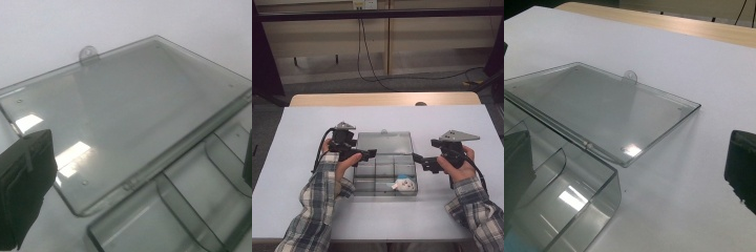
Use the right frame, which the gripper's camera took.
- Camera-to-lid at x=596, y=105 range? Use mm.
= 251
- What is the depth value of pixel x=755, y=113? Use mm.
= 225
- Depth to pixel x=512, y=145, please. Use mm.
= 75
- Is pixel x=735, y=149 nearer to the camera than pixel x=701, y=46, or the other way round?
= pixel x=735, y=149
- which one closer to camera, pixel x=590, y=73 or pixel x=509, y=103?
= pixel x=509, y=103
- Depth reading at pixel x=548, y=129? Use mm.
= 174
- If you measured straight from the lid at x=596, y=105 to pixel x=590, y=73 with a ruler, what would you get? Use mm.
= 66
